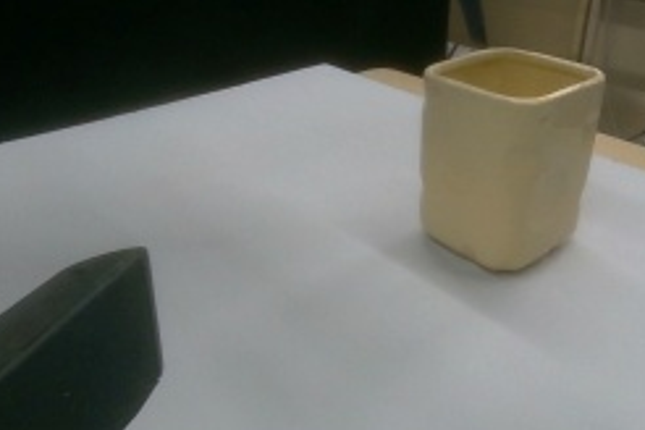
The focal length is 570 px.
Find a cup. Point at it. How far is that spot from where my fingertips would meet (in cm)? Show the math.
Where the fingertips would meet: pixel (422, 260), depth ~ 11.2 cm
Cup: pixel (475, 132), depth ~ 30.2 cm
Forward = object depth - fingertip depth = 30.2 - 11.2 = 19.0 cm
Right of the fingertips ~ 4.4 cm
Down from the fingertips ~ -5.7 cm
Distance = sqrt(forward**2 + right**2 + down**2) = sqrt(19.0**2 + 4.4**2 + (-5.7)**2) = 20.3 cm
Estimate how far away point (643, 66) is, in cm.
158.2
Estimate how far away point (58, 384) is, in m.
0.065
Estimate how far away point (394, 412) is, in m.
0.255
